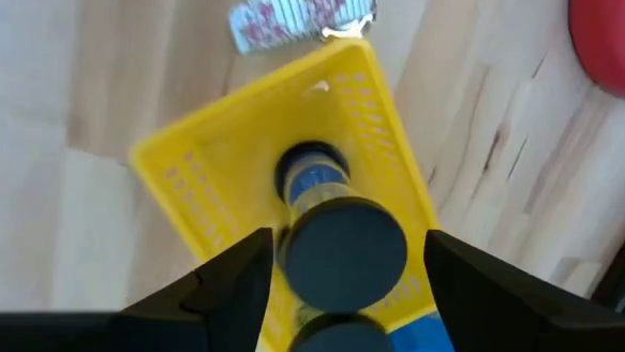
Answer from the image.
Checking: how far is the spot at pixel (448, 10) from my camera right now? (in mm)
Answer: 203
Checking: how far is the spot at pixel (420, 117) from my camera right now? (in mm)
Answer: 220
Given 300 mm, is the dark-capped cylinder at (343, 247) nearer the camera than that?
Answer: yep
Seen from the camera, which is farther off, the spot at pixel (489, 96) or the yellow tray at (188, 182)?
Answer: spot at pixel (489, 96)
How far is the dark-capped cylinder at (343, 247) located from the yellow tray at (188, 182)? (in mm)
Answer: 95
